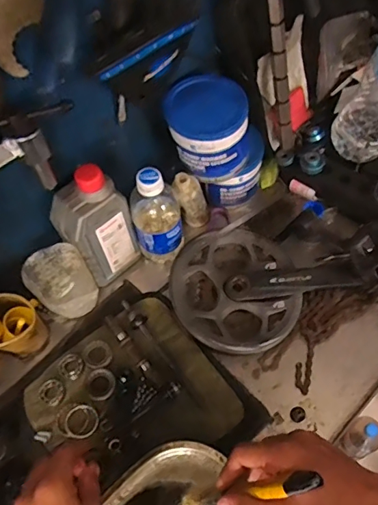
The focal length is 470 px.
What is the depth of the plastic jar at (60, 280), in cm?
60.5
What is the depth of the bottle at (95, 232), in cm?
59.7
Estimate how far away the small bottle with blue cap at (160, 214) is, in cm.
62.8
